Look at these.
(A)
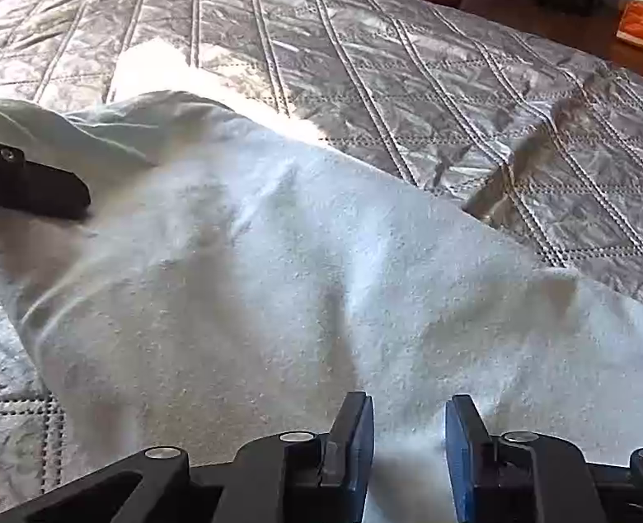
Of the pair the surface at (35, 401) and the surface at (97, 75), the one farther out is the surface at (97, 75).
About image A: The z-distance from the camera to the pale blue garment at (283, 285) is 7.2 inches.
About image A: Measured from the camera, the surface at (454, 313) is 7.0 inches away.
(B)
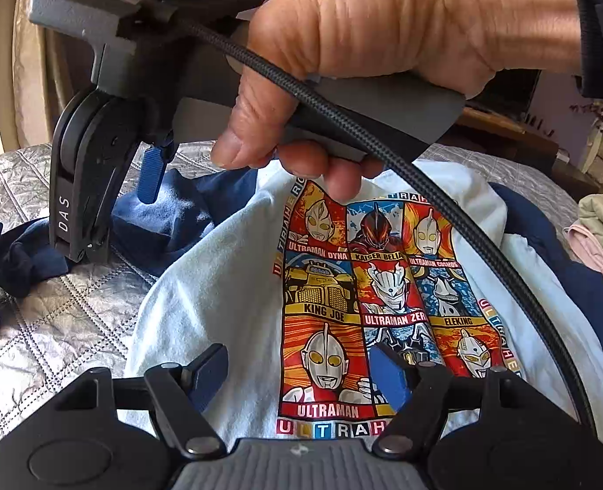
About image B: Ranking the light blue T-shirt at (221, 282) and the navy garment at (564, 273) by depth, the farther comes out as the navy garment.
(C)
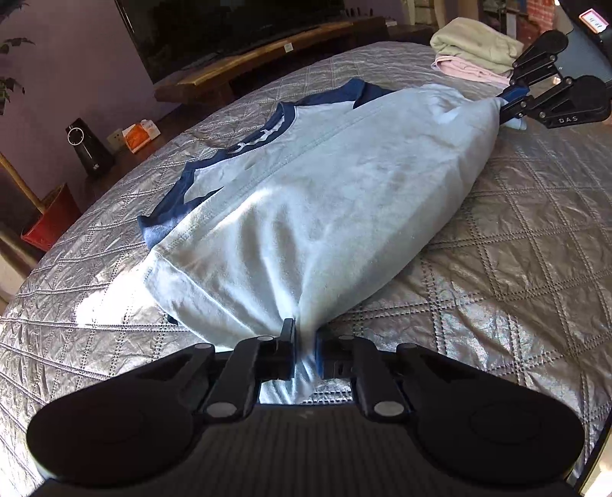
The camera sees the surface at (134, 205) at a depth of 13.5 inches.
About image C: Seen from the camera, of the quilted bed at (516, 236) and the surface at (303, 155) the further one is the surface at (303, 155).
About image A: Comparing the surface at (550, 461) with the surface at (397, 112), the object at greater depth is the surface at (397, 112).
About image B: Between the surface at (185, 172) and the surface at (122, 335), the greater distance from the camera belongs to the surface at (185, 172).
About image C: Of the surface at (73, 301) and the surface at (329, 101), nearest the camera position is the surface at (73, 301).
